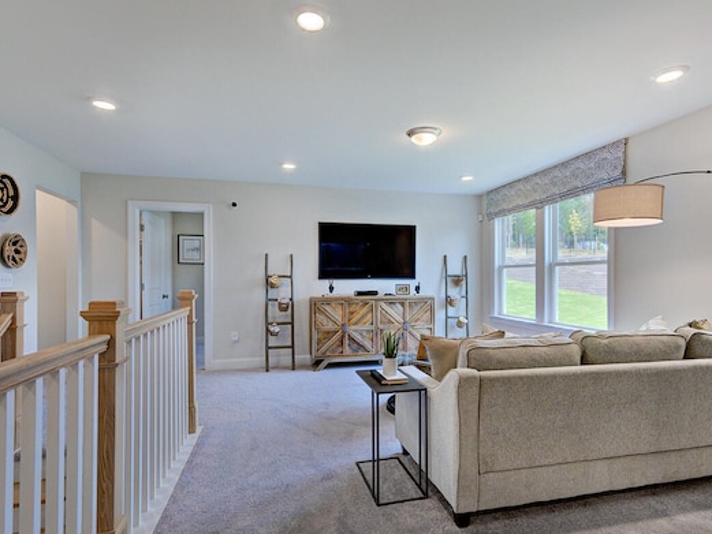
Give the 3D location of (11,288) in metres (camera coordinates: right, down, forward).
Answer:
(-2.91, 0.19, 3.57)

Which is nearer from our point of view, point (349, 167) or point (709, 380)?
point (709, 380)

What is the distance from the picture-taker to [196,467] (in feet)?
8.44

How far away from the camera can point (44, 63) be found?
94.1 inches

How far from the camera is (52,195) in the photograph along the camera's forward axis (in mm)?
4738

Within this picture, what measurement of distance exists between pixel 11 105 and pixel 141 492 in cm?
279

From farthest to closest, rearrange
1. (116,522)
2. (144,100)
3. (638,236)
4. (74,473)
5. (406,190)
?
(406,190) → (638,236) → (144,100) → (116,522) → (74,473)

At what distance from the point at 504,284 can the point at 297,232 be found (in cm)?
294

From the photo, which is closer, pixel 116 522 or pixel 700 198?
pixel 116 522

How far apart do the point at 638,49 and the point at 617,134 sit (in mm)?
1534

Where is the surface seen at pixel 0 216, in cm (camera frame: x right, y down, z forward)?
(-290, -41, 346)

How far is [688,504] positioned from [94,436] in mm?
2764

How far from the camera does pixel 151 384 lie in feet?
7.03

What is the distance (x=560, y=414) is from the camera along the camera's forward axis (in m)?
1.98

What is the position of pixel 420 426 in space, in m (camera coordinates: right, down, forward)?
(0.36, 0.88, 2.27)

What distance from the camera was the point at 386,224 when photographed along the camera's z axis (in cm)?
575

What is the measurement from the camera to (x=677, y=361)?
2.19 meters

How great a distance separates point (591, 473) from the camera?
2.03m

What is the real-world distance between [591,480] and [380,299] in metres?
3.39

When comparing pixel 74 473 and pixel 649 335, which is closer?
pixel 74 473

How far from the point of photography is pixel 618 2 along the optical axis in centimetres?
182

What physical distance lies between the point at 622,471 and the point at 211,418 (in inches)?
115

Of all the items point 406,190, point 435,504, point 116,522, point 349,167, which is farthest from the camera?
point 406,190
